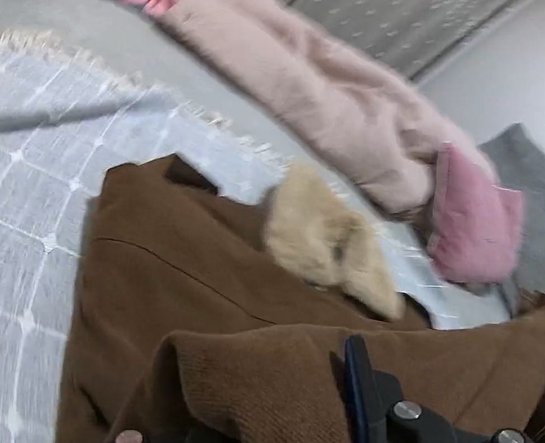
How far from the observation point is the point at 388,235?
0.715m

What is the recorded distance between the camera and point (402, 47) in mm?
2127

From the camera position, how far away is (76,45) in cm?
37.4

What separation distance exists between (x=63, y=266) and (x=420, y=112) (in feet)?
3.113

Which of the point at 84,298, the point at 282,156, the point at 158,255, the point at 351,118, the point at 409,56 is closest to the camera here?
the point at 84,298

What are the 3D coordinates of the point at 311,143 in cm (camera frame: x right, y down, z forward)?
(8.3, -17.6, 75.4)

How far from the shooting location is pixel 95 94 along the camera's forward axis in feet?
1.097

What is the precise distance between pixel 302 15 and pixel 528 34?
163.3 centimetres

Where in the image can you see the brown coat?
(175, 289)

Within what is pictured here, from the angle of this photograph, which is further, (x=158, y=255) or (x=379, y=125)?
(x=379, y=125)

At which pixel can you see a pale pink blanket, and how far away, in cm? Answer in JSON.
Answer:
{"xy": [320, 94], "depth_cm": 76.6}

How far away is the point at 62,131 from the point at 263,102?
0.485 m

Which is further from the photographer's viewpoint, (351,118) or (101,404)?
(351,118)

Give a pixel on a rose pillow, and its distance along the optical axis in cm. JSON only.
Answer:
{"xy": [476, 227], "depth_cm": 87.3}

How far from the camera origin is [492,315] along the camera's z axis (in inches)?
38.87

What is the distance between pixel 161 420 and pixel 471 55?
112.77 inches

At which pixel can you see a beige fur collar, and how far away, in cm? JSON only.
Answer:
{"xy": [325, 239], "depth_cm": 42.8}

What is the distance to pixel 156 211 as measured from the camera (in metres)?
0.273

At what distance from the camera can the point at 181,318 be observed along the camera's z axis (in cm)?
23.2

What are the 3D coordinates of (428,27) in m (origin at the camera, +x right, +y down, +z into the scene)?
(1.046, -1.442, 2.004)

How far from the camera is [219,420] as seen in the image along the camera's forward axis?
68 mm
